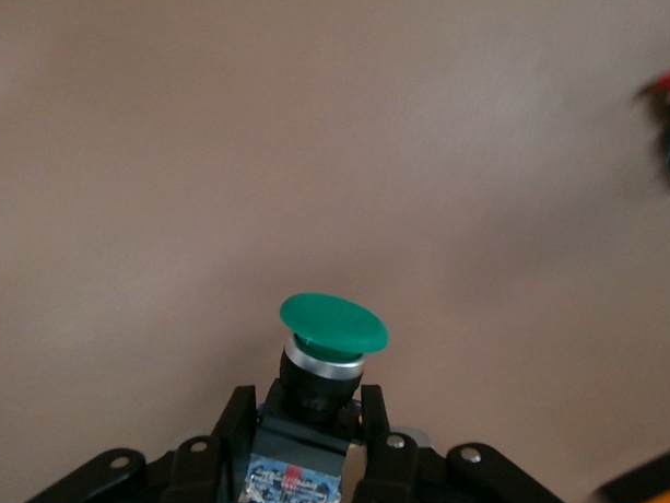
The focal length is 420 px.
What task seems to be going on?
handling a push button
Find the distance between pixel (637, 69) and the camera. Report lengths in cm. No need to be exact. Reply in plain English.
It's roughly 31 cm from the lens.
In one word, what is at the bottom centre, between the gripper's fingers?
button
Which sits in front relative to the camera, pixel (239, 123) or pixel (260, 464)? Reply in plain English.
Pixel (260, 464) is nearer.
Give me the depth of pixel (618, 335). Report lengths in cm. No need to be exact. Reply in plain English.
About 33 cm.
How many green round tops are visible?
just one
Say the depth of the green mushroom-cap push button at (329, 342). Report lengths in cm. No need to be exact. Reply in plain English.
It's about 14 cm away.
